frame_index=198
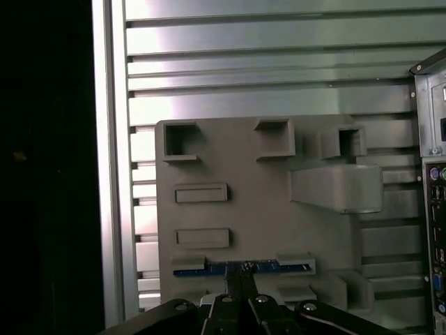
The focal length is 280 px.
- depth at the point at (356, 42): 31.0 centimetres.
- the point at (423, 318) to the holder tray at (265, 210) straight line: 21.4 centimetres.
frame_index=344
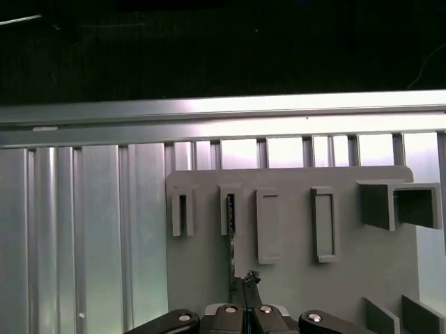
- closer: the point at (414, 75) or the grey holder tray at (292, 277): The grey holder tray at (292, 277).
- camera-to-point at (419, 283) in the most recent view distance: 23.4 centimetres.
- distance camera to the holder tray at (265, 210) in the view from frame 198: 29.6 centimetres.
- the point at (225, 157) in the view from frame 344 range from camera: 23.6 centimetres.
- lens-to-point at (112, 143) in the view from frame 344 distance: 23.5 centimetres.
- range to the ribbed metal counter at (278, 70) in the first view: 30.8 centimetres.
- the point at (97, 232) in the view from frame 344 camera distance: 23.2 centimetres.
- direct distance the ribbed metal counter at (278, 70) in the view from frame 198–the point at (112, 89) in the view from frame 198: 18.8 centimetres.
